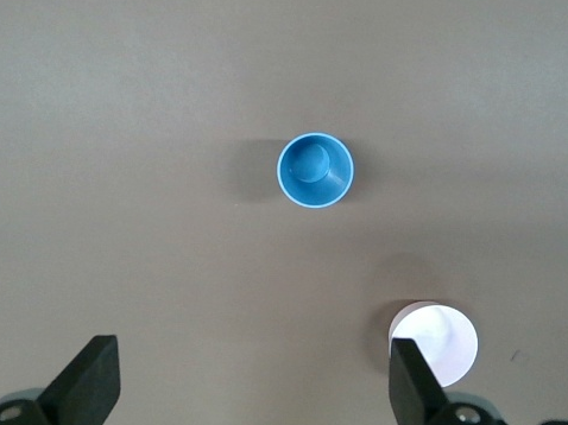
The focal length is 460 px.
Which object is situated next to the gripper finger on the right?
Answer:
A round white object is next to the gripper finger on the right.
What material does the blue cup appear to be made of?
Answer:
The blue cup appears to be made of smooth plastic.
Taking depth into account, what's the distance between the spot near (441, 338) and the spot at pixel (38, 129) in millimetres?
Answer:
614 mm
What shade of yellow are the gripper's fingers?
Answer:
They are black, not yellow.
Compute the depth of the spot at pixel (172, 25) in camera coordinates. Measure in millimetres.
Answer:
569 mm
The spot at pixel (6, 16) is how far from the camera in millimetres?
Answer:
560 mm
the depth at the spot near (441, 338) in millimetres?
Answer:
655 mm
